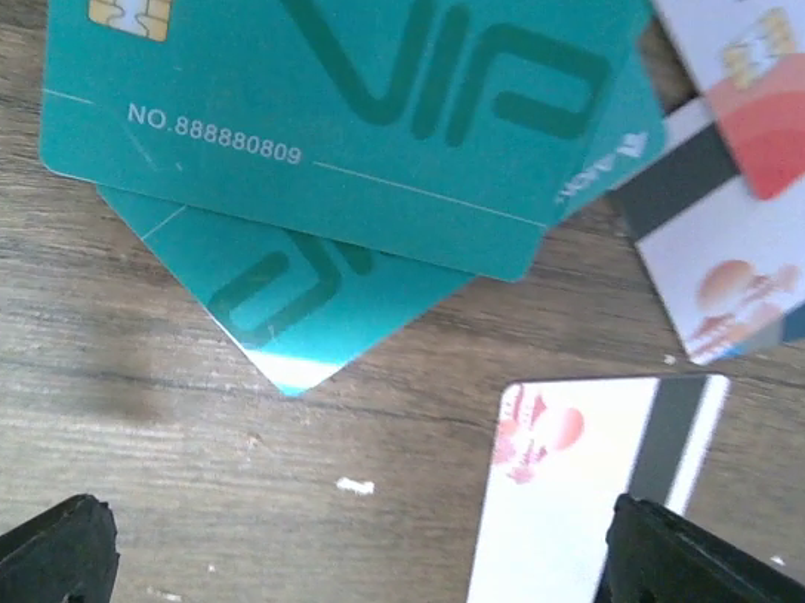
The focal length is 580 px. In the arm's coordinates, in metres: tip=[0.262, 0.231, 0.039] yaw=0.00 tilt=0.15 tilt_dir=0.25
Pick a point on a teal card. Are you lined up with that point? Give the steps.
Teal card: pixel (407, 114)
Spot straight below the gripper: (342, 436)
Error right in the image: about 0.011 m
Error up in the image: about 0.064 m
Image right, in the arm's axes = (cos(yaw), sin(yaw)) = (cos(0.00), sin(0.00)) = (1.000, 0.000)
Image up, in the arm's axes = (-sin(yaw), cos(yaw)) = (0.000, 1.000)
Move = error right * image right + error up * image up = 0.011 * (1.000, 0.000) + 0.064 * (0.000, 1.000) = (0.011, 0.064) m
New position = tip + move = (0.262, 0.231) + (0.011, 0.064) = (0.273, 0.295) m
Length of the move = sqrt(0.011^2 + 0.064^2) = 0.065 m
Lined up (within 0.02 m)? 0.065 >= 0.02, so no
